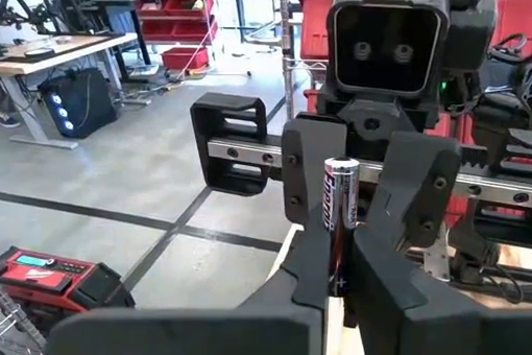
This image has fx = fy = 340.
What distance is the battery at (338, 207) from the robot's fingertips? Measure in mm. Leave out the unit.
13

